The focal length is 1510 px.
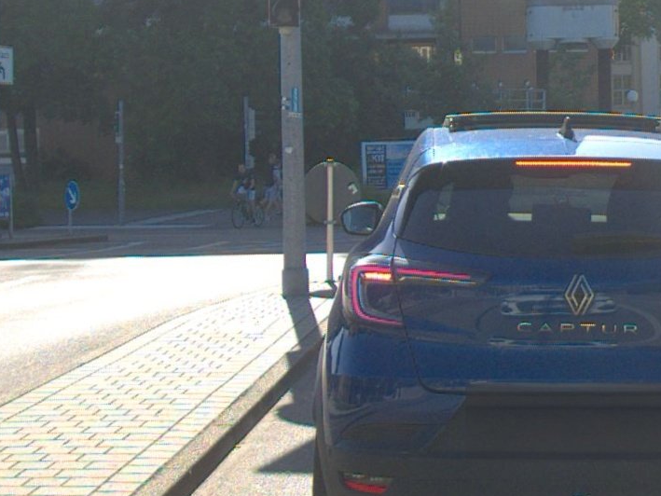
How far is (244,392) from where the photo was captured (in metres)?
8.65

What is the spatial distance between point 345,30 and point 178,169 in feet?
29.1

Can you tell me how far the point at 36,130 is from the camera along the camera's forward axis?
57.9 metres

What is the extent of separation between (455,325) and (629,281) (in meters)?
0.58

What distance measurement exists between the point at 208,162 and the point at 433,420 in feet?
175

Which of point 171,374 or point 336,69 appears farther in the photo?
point 336,69

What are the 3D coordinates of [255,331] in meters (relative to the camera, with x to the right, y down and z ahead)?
(-0.53, 0.58, 11.34)

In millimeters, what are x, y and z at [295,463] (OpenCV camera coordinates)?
(-158, 971, 7347)

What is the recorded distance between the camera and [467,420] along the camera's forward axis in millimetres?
4862

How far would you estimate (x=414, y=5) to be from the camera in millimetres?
79116

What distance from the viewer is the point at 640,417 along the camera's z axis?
488cm

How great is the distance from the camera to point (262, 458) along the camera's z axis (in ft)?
24.5

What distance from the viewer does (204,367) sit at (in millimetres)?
9669

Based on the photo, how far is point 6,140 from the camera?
68996 mm

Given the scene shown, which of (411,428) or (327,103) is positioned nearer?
(411,428)

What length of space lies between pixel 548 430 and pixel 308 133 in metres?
55.0

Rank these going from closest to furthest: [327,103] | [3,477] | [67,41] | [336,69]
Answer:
[3,477] → [67,41] → [327,103] → [336,69]

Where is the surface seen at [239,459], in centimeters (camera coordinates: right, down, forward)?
(-42, 94, 734)

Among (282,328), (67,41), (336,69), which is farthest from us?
(336,69)

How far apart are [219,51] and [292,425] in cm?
4485

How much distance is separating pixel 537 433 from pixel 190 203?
4728 cm

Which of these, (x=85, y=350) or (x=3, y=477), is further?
(x=85, y=350)

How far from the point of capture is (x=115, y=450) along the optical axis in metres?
7.07
